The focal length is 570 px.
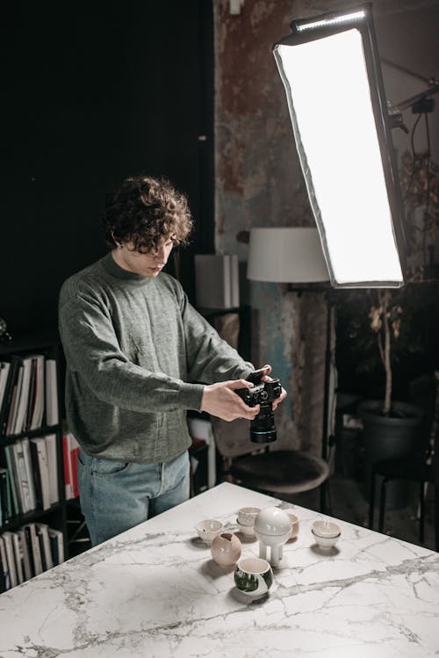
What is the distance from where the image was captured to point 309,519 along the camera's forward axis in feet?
5.65

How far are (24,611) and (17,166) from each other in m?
1.96

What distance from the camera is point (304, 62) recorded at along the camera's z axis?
42.6 inches

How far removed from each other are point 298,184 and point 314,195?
2324 millimetres

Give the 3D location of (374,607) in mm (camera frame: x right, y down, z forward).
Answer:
(353, 634, 1291)

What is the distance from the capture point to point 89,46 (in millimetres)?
2824

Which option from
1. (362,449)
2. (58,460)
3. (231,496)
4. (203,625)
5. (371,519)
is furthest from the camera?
(362,449)

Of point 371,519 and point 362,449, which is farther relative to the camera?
point 362,449

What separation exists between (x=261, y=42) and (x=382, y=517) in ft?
9.23

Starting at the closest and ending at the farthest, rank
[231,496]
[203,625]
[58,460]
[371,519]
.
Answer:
[203,625], [231,496], [58,460], [371,519]

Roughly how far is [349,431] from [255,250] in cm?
160

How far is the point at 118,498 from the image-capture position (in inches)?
68.1

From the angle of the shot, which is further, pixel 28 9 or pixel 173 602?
pixel 28 9

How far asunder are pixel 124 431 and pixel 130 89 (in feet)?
6.90

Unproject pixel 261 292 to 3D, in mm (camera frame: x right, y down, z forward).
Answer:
(264, -234, 3592)

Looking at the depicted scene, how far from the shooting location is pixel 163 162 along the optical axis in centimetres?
334

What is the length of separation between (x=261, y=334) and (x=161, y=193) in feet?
6.33

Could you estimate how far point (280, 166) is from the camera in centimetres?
350

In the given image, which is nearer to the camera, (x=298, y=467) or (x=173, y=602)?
(x=173, y=602)

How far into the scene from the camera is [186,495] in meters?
1.93

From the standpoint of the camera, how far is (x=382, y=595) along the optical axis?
134 centimetres

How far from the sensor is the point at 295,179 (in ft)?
11.5

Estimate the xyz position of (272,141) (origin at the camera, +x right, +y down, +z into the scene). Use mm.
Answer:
(326, -1154, 3480)
